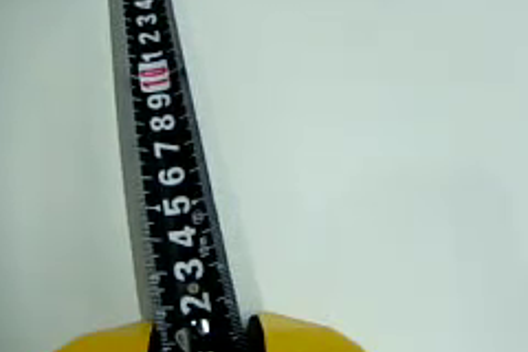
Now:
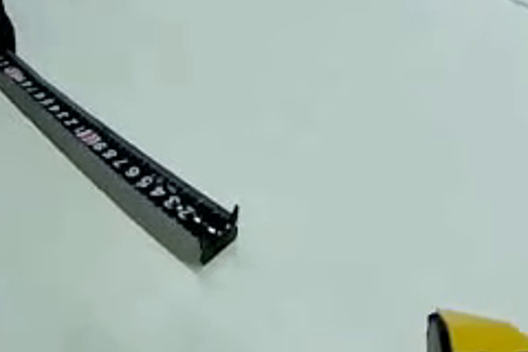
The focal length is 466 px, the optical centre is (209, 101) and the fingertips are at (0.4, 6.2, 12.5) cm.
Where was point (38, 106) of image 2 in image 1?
out of view
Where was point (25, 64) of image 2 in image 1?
out of view
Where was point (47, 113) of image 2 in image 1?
[126, 8]
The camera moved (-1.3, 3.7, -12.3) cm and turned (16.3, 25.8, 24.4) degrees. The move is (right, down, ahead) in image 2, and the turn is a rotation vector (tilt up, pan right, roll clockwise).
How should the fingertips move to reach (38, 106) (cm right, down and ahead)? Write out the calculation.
In image 1: out of view, so can't triangulate
Estimated depth ~ 28.4 cm
Right of the camera ~ -11.0 cm
Down from the camera ~ 0.4 cm
Offset = (right, down, depth) - fingertips = (-11.0, 0.4, 28.4) - (0.4, 6.2, 12.5) = (-11.4, -5.8, 15.9) cm
If I closed now, would that point be between the fingertips? no
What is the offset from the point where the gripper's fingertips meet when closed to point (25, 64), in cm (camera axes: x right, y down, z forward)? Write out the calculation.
In image 1: out of view, so can't triangulate
Estimated depth ~ 32.7 cm
Right of the camera ~ -13.7 cm
Down from the camera ~ -2.7 cm
Offset = (right, down, depth) - fingertips = (-13.7, -2.7, 32.7) - (0.4, 6.2, 12.5) = (-14.1, -8.9, 20.2) cm
If I closed now, would that point be between the fingertips? no
